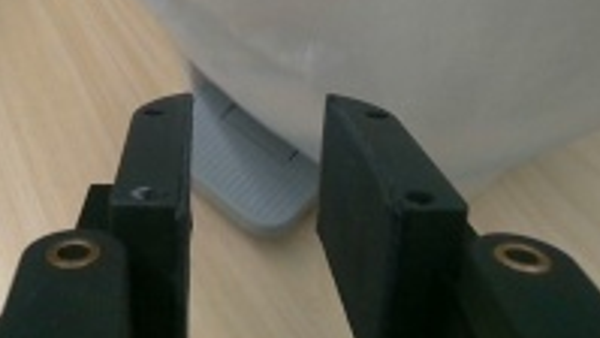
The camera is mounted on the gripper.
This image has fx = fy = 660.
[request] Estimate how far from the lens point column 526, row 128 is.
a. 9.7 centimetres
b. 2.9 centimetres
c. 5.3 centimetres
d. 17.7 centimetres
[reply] d. 17.7 centimetres
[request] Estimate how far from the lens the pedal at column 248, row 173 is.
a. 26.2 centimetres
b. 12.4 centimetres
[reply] a. 26.2 centimetres
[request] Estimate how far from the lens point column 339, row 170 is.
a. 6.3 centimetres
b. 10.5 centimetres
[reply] b. 10.5 centimetres
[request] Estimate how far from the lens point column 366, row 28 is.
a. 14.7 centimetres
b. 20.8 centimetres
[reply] a. 14.7 centimetres
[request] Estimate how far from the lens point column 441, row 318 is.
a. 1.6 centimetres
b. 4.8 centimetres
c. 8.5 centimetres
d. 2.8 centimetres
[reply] c. 8.5 centimetres
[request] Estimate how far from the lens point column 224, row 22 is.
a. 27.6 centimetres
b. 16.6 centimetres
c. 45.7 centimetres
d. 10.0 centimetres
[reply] b. 16.6 centimetres
